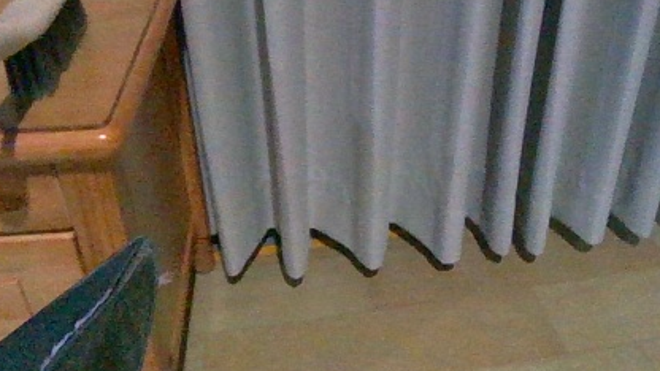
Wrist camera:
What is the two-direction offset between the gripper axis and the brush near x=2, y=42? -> left by 0.246 m, down by 0.094 m
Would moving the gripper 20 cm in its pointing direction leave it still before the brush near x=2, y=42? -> yes
